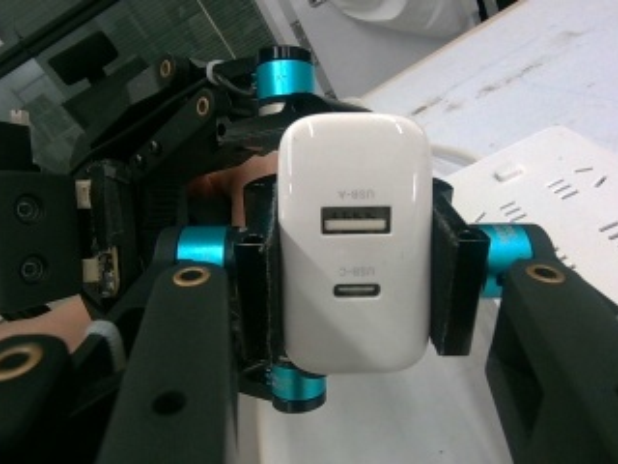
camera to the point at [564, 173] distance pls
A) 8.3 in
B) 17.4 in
A
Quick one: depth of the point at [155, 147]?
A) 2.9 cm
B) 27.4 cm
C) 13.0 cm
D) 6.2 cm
C
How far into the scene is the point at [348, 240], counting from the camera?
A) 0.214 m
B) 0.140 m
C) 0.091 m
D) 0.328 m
C
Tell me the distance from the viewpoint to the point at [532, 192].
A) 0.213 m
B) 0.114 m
A
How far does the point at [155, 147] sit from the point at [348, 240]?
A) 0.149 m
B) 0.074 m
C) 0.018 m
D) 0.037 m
B
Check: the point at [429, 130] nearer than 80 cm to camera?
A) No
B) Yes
B
